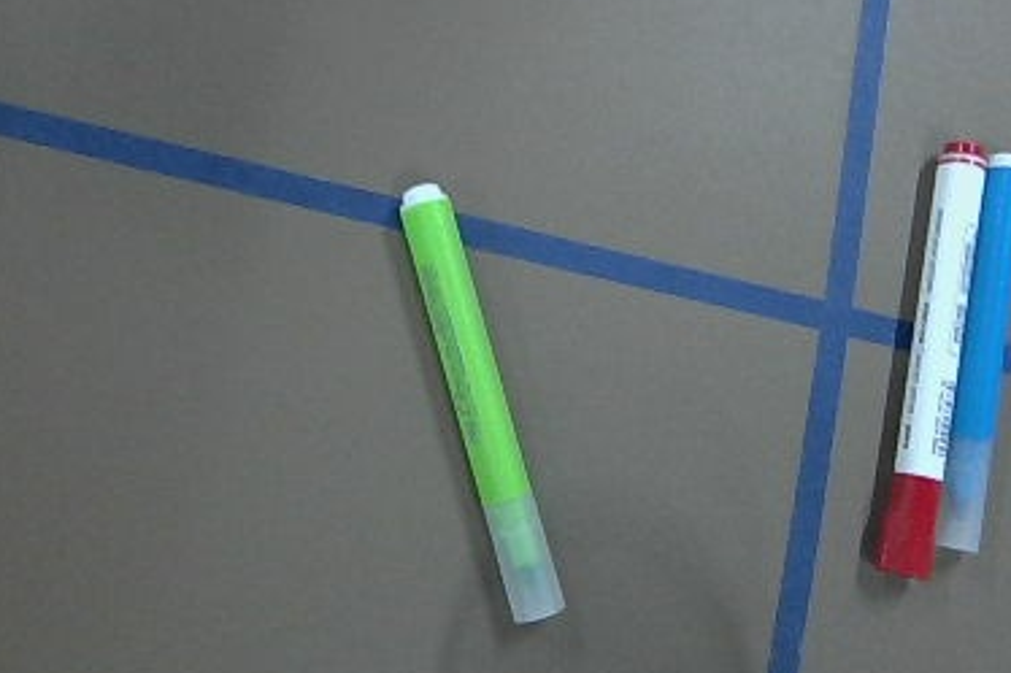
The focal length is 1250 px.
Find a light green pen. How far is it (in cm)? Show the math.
Position in the image: (428, 217)
Edge pixels: (418, 185), (540, 616)
Size in the image = sqrt((540 - 418)**2 + (616 - 185)**2) = 448 px
Physical size ~ 13.2 cm
Distance from the camera = focal length * physical size / size in the image = 1250 * 13.2 / 448 = 36.8 cm
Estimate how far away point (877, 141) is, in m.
0.428
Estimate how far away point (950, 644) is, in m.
0.400
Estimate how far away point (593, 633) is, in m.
0.378
